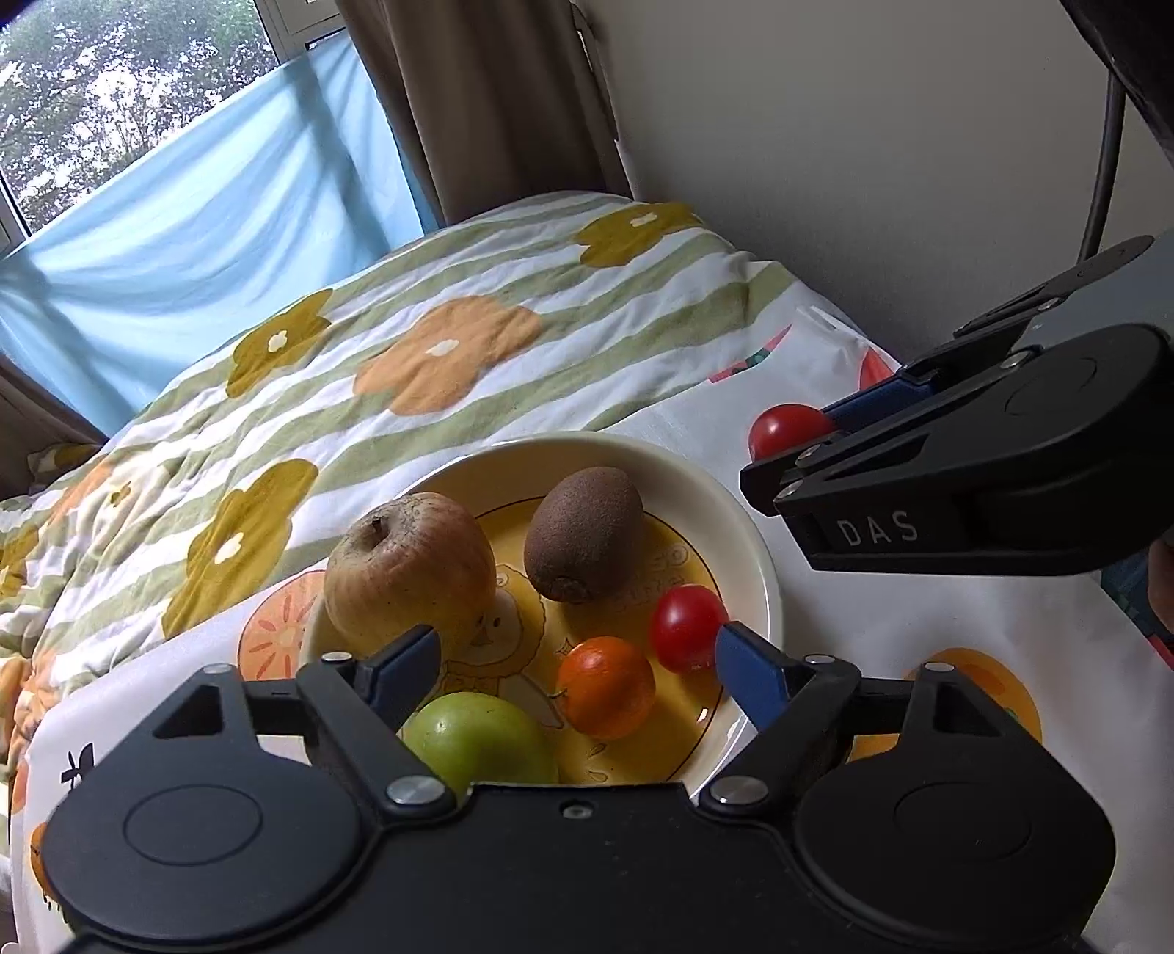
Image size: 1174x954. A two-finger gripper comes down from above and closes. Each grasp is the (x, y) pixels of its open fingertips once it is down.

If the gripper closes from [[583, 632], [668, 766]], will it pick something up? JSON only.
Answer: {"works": true}

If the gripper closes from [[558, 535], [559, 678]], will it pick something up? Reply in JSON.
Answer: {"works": false, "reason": "finger_hits_object"}

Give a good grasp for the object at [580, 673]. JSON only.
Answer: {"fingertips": [[608, 610], [615, 803]]}

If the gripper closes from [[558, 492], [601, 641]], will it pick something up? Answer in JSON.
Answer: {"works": true}

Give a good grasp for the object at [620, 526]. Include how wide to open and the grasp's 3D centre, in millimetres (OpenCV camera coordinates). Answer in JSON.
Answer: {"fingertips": [[508, 534], [696, 546]], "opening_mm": 87, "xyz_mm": [9, 14, 240]}

